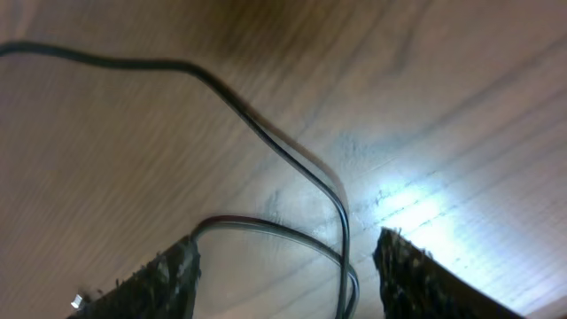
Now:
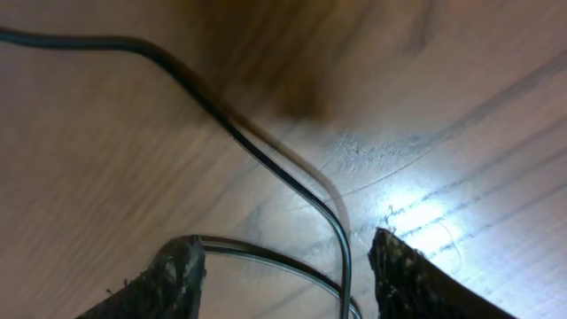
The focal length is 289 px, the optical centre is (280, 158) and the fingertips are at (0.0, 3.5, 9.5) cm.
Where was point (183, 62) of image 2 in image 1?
[222, 79]
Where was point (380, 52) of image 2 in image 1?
[371, 73]
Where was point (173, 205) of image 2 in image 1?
[209, 190]
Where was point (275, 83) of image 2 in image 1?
[292, 96]
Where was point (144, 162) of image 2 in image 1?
[187, 156]
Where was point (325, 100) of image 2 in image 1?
[330, 108]
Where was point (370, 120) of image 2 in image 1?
[364, 124]
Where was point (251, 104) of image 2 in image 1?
[273, 111]
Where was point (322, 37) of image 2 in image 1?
[329, 62]
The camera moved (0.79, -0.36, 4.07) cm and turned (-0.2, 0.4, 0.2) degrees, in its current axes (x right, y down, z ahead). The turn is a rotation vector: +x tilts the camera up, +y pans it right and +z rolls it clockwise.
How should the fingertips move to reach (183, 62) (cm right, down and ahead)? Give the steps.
Same point in image 1: (222, 79)
Lens distortion: small
Without the rotation = (222, 79) rotated by (0.2, -0.4, -0.2) degrees = (220, 78)
Parallax in x = 220 - 183 = 37 px
Pixels from centre = 220 - 280 = -60 px
Depth = (focal length · move right - pixels from centre · move ahead) / parallax = (289 · 0.79 - (-60) · 4.07) / 37 = (228.31 - (-244.2)) / 37 = 472.51 / 37 = 12.8 cm
Right of the camera = (x - centre x) · depth / focal length = (183 - 280) · 12.8 / 289 = -4.3 cm
Down from the camera = (y - centre y) · depth / focal length = (62 - 158) · 12.8 / 289 = -4.3 cm
Offset = (right, down, depth) - fingertips = (-4.3, -4.3, 12.8) - (0.0, 3.5, 9.5) = (-4.3, -7.8, 3.3) cm
Would the fingertips close on that exact spot? no
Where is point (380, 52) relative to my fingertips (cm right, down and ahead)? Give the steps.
Same point in image 1: (371, 73)
Lens distortion: small
Without the rotation = (371, 73) rotated by (0.2, -0.4, -0.2) degrees = (369, 72)
Parallax in y = 72 - 52 = 20 px
Pixels from centre = 72 - 158 = -86 px
Depth = (focal length · move down - pixels from centre · move ahead) / parallax = (289 · (-0.36) - (-86) · 4.07) / 20 = (-104.04 - (-350.02)) / 20 = 245.98 / 20 = 12.3 cm
Right of the camera = (x - centre x) · depth / focal length = (380 - 280) · 12.3 / 289 = 4.3 cm
Down from the camera = (y - centre y) · depth / focal length = (52 - 158) · 12.3 / 289 = -4.5 cm
Offset = (right, down, depth) - fingertips = (4.3, -4.5, 12.3) - (0.0, 3.5, 9.5) = (4.3, -8.0, 2.8) cm
Would the fingertips close on that exact spot? no
